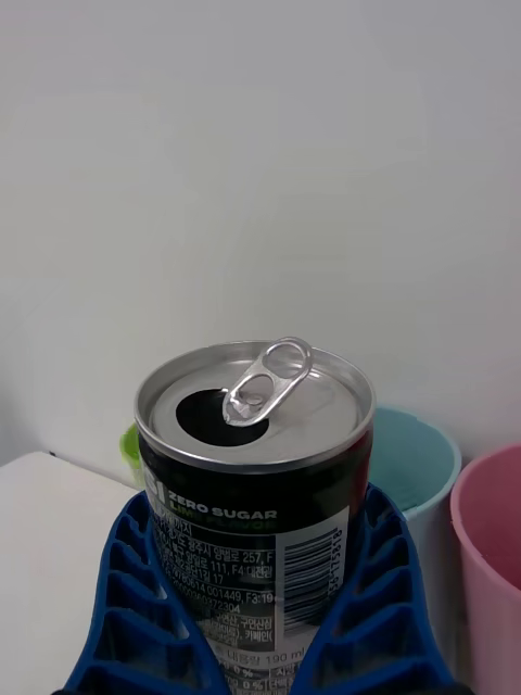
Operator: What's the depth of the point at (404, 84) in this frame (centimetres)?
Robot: 28.4
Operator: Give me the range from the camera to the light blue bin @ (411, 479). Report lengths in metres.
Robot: 0.359
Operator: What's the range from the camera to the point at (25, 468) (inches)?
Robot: 35.6
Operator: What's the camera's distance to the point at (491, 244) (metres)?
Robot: 0.288
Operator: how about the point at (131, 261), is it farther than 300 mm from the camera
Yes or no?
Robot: Yes.
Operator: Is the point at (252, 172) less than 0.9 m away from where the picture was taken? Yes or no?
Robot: Yes.
